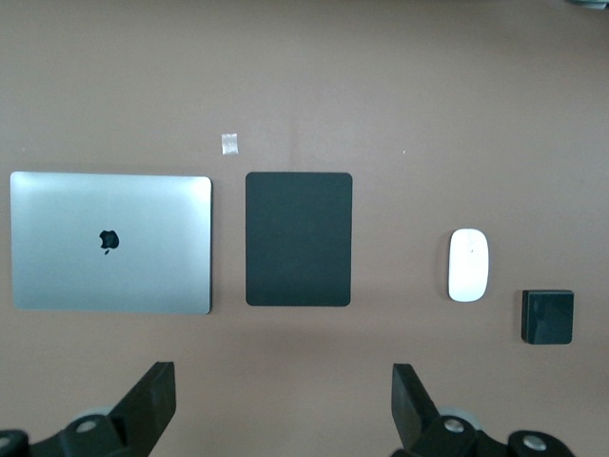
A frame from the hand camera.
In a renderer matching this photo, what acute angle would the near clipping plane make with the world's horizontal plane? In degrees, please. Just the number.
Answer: 3
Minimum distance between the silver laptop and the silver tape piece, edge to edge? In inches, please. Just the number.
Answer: 1.6
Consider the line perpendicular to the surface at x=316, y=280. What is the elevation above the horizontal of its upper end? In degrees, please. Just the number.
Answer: 90
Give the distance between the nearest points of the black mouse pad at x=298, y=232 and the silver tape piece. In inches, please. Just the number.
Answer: 1.4
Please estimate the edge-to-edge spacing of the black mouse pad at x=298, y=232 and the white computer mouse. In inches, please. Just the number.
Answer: 5.8
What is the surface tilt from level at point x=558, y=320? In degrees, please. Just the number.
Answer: 0
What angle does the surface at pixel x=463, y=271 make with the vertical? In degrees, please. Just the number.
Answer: 85
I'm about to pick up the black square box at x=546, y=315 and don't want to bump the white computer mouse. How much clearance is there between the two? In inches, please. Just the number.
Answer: 2.6
